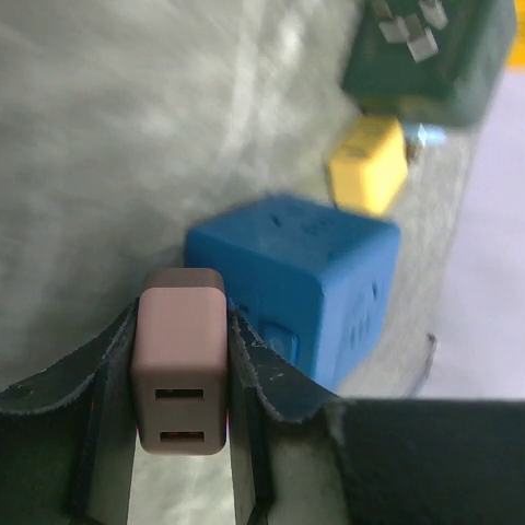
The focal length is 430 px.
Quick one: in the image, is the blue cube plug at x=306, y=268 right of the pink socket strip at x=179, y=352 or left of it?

right

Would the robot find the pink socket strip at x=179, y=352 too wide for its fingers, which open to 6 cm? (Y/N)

N.

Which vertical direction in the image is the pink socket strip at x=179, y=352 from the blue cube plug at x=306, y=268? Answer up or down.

down

